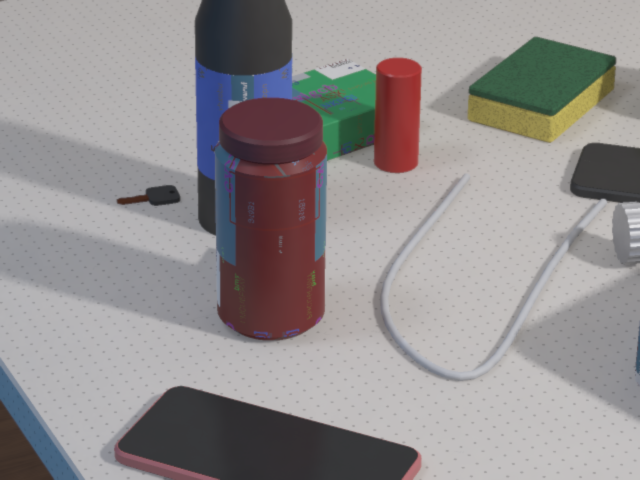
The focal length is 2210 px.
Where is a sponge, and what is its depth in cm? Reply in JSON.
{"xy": [541, 89], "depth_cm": 153.1}
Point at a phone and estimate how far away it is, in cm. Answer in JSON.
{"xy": [253, 444], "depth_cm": 118.7}
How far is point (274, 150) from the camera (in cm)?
122.8
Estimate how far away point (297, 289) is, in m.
1.27
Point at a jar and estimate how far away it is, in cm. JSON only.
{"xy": [270, 218], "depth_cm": 124.6}
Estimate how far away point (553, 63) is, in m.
1.57
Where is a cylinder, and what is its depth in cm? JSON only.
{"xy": [397, 115], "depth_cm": 145.5}
